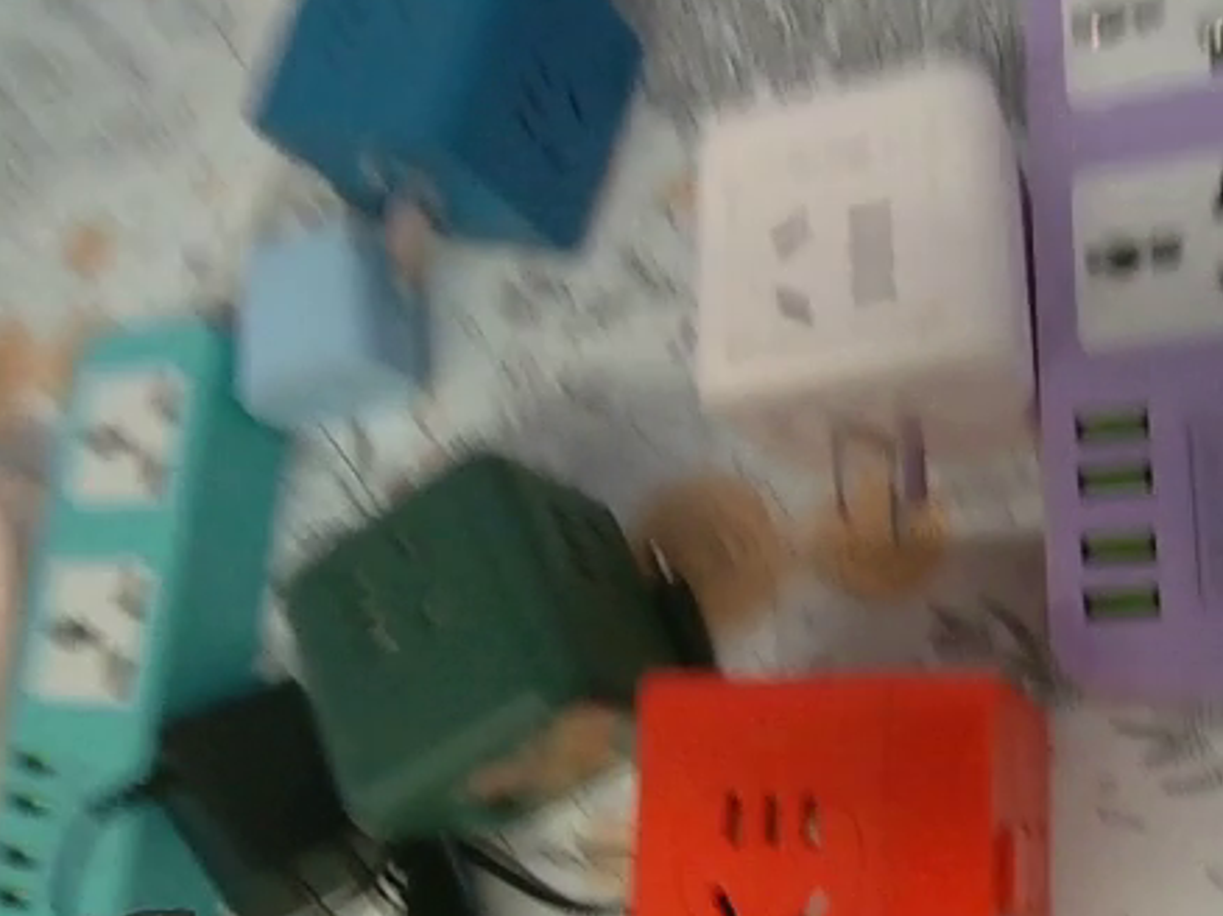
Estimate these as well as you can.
If the arm picks up the dark green cube at (481, 624) and sets it down on the purple power strip, is its sideways motion in the image leftward? Answer: No.
If things can only be pushed leftward in the camera's view, which of the red cube socket or the purple power strip should be pushed to widen the gap between them? Answer: The red cube socket.
If this shot were displayed unmirrored, unlike a selfie preview, is the dark green cube at (481, 624) on the right or left of the red cube socket? Answer: Left.
